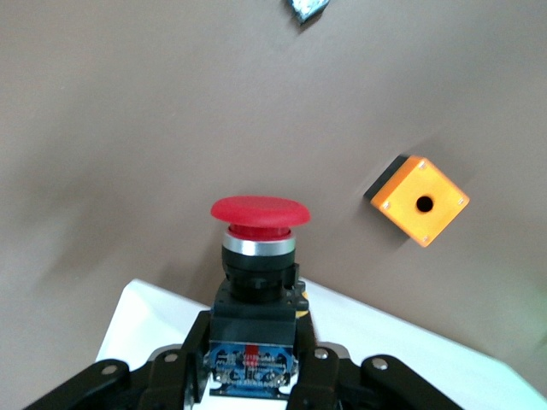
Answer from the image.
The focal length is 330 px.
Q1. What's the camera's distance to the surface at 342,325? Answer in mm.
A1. 361 mm

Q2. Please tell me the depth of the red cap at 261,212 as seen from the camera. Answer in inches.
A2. 4.9 in

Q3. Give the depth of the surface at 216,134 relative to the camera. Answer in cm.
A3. 40.6 cm

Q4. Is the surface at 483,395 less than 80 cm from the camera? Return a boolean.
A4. True

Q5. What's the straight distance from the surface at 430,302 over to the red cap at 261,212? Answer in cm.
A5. 44.3 cm

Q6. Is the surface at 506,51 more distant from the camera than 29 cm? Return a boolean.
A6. True

